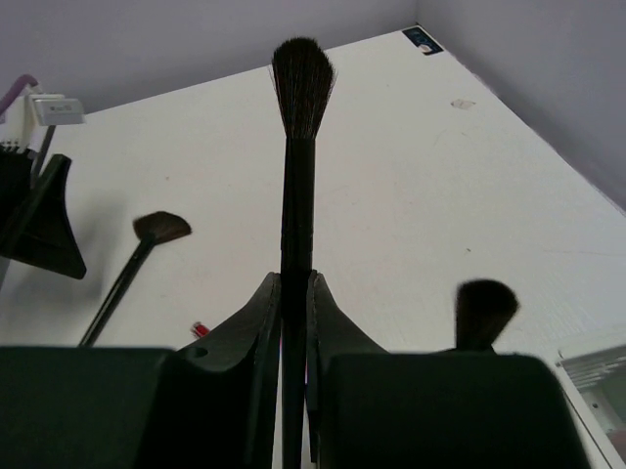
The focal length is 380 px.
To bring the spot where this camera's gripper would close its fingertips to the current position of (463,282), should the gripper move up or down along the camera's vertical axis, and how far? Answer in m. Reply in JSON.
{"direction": "down", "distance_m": 0.025}

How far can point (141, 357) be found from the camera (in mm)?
34

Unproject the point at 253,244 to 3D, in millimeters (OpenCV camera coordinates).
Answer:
(-69, 5, 445)

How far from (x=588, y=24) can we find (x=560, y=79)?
0.065m

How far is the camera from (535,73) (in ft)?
1.629

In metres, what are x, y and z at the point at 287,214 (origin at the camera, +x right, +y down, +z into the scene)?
(-0.009, -0.009, 0.136)

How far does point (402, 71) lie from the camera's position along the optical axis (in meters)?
0.631

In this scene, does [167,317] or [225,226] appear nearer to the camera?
[167,317]

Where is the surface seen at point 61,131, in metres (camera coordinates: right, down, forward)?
(-0.447, -0.193, 0.671)

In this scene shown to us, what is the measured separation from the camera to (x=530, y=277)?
0.370 metres

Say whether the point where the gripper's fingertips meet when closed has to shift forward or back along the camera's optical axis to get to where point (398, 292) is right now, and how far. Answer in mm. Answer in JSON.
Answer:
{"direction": "forward", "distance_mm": 230}

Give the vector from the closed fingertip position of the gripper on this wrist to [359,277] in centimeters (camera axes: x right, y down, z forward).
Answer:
(5.4, 2.2, 24.7)

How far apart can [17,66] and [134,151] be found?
29.5 centimetres

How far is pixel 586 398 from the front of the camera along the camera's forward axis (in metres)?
0.282

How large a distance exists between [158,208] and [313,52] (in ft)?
1.434

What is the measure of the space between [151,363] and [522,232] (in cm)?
44.0

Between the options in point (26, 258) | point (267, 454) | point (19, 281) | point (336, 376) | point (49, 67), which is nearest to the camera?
point (336, 376)

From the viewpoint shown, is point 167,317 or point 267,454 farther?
point 167,317

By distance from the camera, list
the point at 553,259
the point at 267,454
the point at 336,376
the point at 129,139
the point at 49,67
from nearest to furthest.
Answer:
1. the point at 336,376
2. the point at 267,454
3. the point at 553,259
4. the point at 129,139
5. the point at 49,67

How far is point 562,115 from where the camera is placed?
472 mm

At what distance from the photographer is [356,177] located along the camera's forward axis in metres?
0.491

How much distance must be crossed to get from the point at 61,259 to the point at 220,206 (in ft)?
0.619

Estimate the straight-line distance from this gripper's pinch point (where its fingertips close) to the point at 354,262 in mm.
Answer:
265

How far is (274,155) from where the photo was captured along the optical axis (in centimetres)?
54.1

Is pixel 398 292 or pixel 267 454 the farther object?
pixel 398 292

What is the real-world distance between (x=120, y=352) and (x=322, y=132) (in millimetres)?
553

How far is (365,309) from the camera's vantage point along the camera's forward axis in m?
0.374
